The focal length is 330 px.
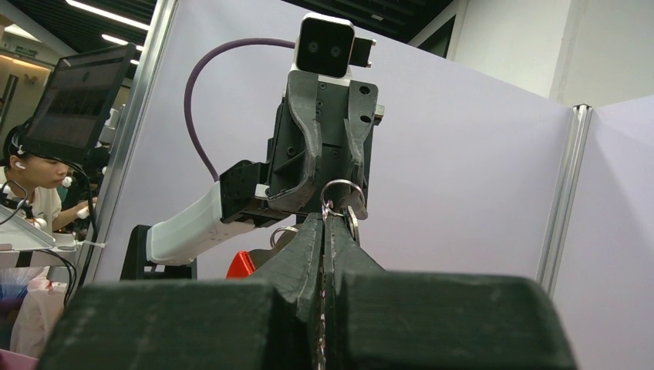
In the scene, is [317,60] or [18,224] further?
[18,224]

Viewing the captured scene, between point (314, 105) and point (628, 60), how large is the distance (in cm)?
137.8

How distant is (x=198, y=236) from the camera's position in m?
0.405

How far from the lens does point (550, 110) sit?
84.8 cm

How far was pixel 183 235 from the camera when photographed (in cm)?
42.1

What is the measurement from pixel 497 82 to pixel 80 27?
194.13 inches

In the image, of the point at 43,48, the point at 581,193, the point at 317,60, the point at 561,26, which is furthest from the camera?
the point at 43,48

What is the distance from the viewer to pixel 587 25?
118.9 centimetres

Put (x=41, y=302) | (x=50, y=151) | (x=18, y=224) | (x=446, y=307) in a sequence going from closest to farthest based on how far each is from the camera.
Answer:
(x=446, y=307)
(x=18, y=224)
(x=50, y=151)
(x=41, y=302)

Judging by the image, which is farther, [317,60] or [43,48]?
[43,48]

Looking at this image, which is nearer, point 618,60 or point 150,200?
point 150,200

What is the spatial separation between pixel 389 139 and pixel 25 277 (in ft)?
2.879

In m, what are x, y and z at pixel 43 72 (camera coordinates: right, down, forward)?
(-3.561, -1.412, 4.166)

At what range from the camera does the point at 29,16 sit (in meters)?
4.044

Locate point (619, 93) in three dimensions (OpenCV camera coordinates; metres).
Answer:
(0.957, -0.289, 1.059)

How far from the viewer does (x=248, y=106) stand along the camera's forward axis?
2.278 feet

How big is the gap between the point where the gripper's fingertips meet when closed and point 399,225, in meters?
0.651

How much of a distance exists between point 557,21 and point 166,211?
1.496 m

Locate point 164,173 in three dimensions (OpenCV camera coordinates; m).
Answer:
(-0.319, -0.020, 0.662)

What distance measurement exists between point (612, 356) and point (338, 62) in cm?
82.4

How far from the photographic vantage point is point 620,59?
3.606ft

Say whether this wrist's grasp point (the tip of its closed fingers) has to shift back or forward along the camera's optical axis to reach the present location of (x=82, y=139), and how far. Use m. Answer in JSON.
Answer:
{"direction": "forward", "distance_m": 0.360}

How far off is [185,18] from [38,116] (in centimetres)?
35.4

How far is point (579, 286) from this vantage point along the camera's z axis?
76.0 centimetres

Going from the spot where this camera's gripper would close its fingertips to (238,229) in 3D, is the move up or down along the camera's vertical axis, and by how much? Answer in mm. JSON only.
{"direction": "down", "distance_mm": 36}

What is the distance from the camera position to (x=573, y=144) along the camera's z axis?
84.1cm

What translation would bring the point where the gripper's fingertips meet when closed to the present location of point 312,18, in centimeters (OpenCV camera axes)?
(-0.2, -14.3, 9.9)
